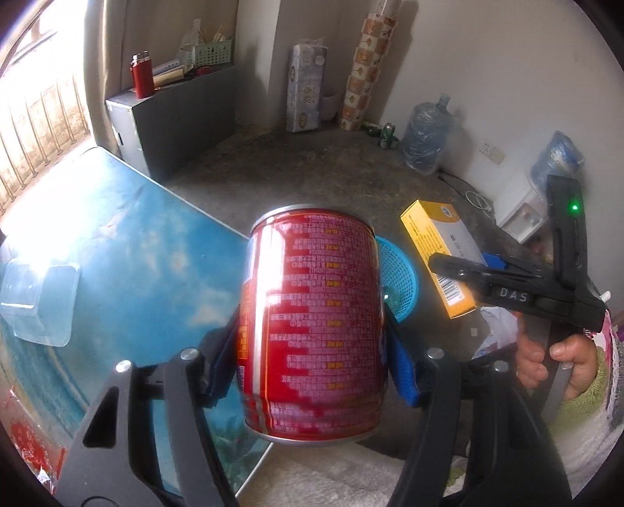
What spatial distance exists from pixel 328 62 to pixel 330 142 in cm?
56.5

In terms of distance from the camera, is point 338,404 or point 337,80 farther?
point 337,80

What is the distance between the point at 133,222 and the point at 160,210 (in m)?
0.038

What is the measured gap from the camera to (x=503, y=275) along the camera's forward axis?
0.146 meters

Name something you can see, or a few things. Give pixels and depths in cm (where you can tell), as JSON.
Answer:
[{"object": "blue table", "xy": [129, 242], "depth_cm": 21.4}, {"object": "box", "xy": [430, 227], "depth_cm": 20.5}, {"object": "red drink can", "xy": [314, 323], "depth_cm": 7.4}, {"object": "clear plastic tray", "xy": [39, 300]}, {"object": "basket", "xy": [401, 277], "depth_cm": 62.8}]

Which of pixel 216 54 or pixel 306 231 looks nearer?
pixel 306 231

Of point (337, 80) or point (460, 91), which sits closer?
point (460, 91)

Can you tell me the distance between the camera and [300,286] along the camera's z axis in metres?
0.080

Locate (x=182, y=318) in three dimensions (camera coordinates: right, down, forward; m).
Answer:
(-0.118, 0.062, 0.187)

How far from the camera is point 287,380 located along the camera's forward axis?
0.218ft

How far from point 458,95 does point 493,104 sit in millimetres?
234

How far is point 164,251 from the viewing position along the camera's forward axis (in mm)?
219

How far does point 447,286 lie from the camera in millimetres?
199

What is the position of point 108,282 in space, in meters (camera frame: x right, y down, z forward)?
(-0.217, 0.035, 0.183)

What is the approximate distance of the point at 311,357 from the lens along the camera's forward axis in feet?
0.227

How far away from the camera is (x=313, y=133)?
1279mm

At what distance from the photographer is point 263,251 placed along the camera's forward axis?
0.296 ft

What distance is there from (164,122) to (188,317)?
0.896 metres
